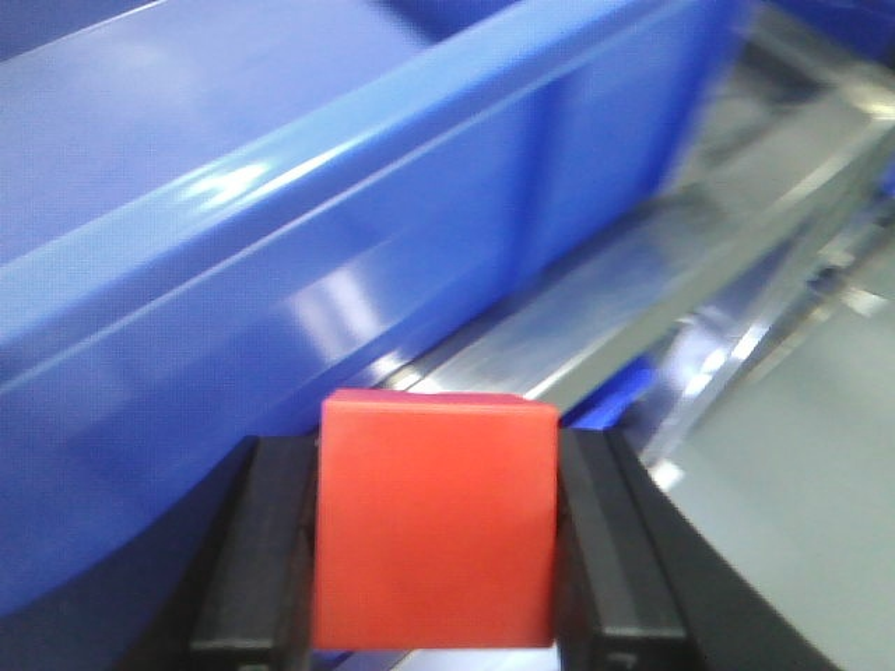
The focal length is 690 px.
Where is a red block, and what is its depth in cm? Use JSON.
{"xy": [437, 499], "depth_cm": 10.0}
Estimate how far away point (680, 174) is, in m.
0.370
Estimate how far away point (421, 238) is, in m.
0.220
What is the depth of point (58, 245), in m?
0.146
